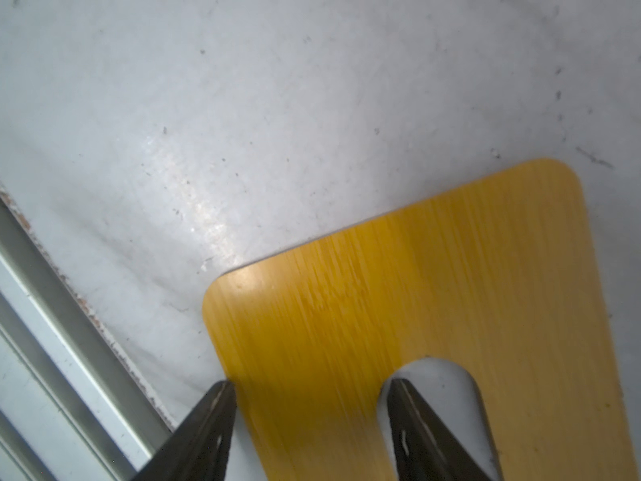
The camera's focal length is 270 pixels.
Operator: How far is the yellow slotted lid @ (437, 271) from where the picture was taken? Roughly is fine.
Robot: 0.09m
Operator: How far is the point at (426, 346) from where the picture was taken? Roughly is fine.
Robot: 0.09m
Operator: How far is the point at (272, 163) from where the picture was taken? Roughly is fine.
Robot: 0.09m
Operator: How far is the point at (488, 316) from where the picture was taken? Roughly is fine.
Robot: 0.09m
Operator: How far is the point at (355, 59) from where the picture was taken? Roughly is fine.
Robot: 0.08m
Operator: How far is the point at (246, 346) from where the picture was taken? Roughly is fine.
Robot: 0.09m
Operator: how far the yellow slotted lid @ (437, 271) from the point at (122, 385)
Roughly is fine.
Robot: 0.12m
